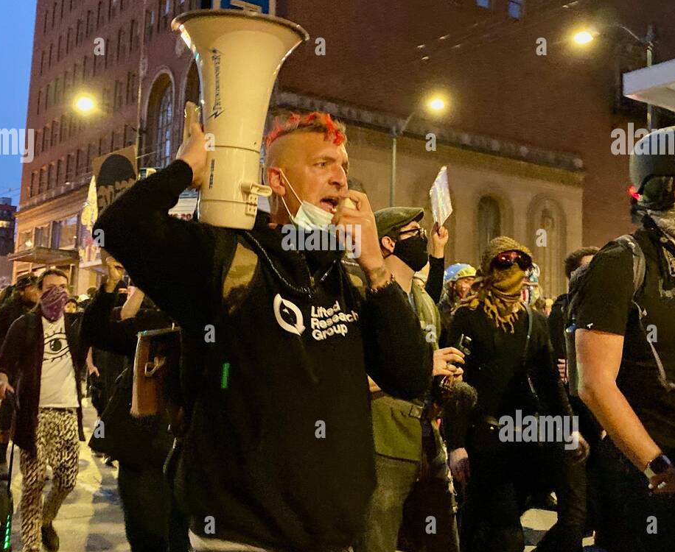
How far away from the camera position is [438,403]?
12.2 ft

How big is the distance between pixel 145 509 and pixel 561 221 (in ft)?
107

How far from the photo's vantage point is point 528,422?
4.32 metres

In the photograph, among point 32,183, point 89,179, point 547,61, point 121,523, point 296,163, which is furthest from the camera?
point 32,183

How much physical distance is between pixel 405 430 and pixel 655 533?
3.71 ft

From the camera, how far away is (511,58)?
34.5 meters

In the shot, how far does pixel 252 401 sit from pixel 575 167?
35.9m

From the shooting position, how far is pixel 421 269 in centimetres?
417

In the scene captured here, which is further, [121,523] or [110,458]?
[121,523]

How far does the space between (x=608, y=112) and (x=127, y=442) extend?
37444mm

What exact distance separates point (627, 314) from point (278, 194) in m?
1.33

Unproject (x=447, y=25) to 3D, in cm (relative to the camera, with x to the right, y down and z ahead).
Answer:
(483, -1101, 3304)

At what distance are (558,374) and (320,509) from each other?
2847 millimetres

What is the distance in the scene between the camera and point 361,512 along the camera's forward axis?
83.1 inches

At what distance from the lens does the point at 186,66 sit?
3311 centimetres

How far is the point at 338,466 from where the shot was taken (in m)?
2.05

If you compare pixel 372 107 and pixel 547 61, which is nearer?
pixel 372 107

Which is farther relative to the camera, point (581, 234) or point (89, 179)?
point (89, 179)

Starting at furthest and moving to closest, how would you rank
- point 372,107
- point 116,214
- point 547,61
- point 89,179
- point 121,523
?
point 89,179 > point 547,61 > point 372,107 > point 121,523 > point 116,214

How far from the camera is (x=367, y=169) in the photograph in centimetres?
2906

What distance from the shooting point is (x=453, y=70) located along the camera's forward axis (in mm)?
32649

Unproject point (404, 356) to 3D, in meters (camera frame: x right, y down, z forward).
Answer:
(0.20, 0.25, 2.31)

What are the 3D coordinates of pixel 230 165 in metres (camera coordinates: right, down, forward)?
(-0.33, -0.34, 2.28)
